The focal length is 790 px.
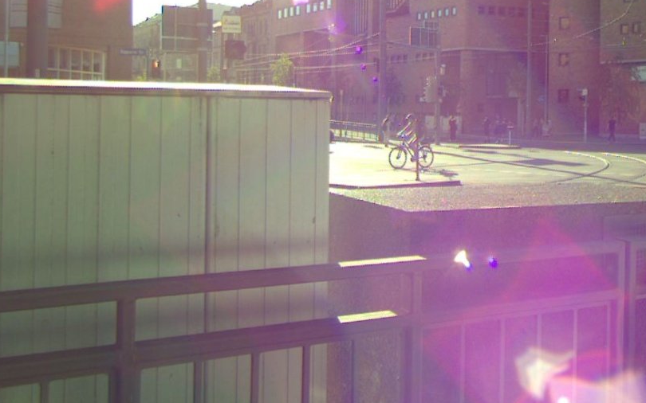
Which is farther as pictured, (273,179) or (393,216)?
(273,179)

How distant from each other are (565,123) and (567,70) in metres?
4.83

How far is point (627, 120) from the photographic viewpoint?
2596 inches

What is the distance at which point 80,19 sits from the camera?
27154 mm

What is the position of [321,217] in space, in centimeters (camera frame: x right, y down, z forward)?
(0, 21, 1174)

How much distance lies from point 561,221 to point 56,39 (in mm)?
21590

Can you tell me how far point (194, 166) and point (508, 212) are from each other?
14.0m

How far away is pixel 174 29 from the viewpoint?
32453 millimetres

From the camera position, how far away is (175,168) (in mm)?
23611

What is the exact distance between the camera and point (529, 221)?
36.5ft

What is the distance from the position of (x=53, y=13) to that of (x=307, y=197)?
12.1m

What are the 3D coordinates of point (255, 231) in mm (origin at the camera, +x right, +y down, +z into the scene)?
(-841, 348, 10289)

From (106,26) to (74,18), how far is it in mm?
1071

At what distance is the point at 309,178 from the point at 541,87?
52914mm

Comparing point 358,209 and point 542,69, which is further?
point 542,69

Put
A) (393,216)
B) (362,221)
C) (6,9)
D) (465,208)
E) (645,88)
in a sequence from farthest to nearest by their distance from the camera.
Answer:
(645,88)
(6,9)
(465,208)
(393,216)
(362,221)

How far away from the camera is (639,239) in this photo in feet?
31.4

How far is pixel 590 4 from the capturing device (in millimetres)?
69952

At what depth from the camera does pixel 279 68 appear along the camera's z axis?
203 feet

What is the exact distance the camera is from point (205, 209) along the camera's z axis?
41.2 feet

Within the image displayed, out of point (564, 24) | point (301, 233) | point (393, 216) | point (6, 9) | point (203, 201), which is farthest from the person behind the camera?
point (564, 24)

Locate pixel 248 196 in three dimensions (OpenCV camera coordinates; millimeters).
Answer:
(-1279, -106, 14024)

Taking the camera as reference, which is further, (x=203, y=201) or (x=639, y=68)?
(x=639, y=68)
